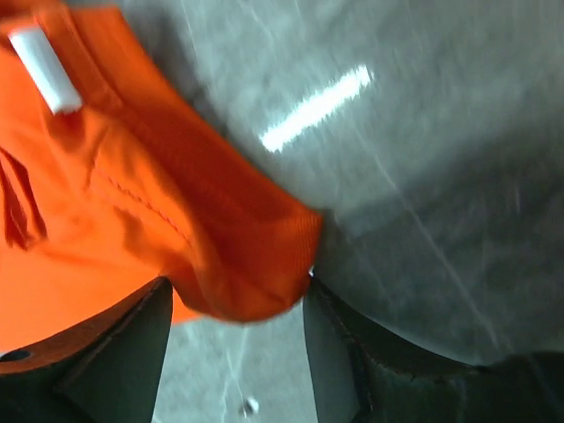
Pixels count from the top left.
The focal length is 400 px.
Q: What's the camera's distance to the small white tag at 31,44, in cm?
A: The estimated depth of the small white tag at 31,44 from the camera is 12.5 centimetres.
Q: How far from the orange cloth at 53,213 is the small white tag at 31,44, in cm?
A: A string stretched from the small white tag at 31,44 to the orange cloth at 53,213 would measure 8.2 centimetres.
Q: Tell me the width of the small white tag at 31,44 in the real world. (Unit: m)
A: The width of the small white tag at 31,44 is 0.010 metres.
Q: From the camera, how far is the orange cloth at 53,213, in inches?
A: Looking through the camera, the orange cloth at 53,213 is about 7.3 inches away.
